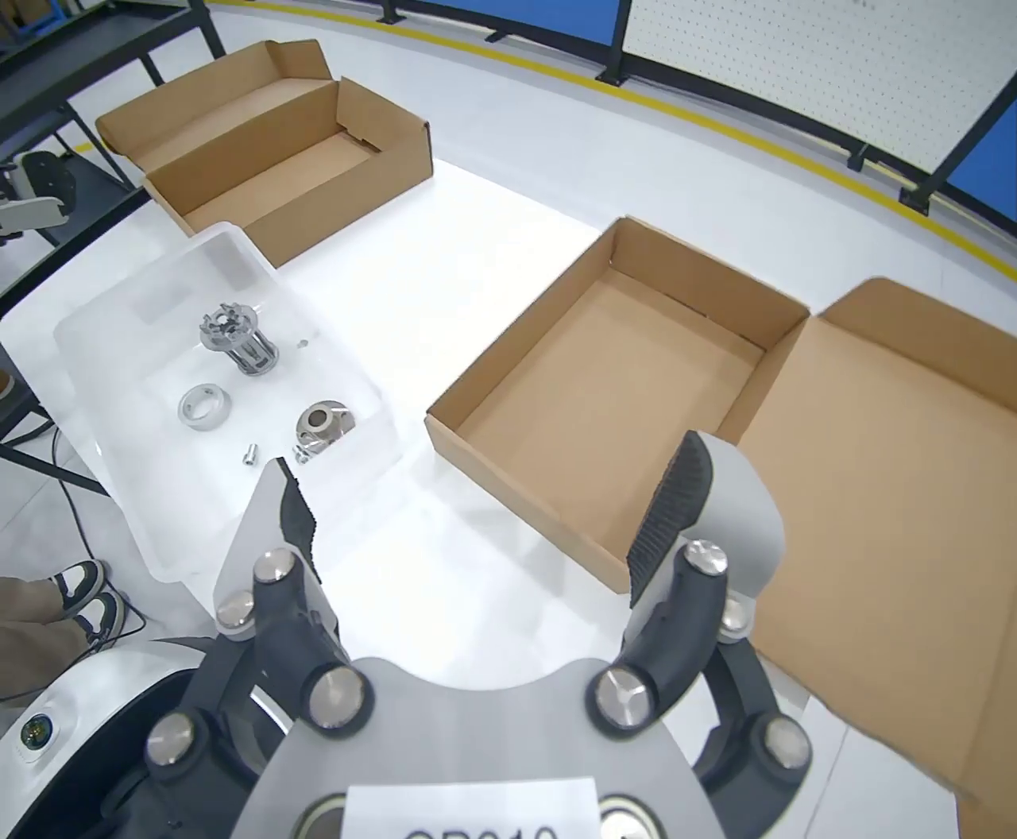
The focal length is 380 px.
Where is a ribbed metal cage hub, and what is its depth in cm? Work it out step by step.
Pixel: (235, 337)
Opposite edges: (218, 309), (256, 375)
Size in the image = √((256 − 218)² + (375 − 309)²) = 76 px
Physical size ≈ 7.3 cm
Distance = focal length × physical size / size in the image = 380 × 7.3 / 76 = 36.5 cm
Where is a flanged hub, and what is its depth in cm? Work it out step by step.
Pixel: (322, 420)
Opposite edges: (297, 443), (345, 407)
Size in the image = √((345 − 297)² + (443 − 407)²) = 60 px
Physical size ≈ 5.5 cm
Distance = focal length × physical size / size in the image = 380 × 5.5 / 60 = 34.8 cm
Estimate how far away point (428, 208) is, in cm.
50.7
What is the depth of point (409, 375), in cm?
39.5
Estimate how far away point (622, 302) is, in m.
0.426
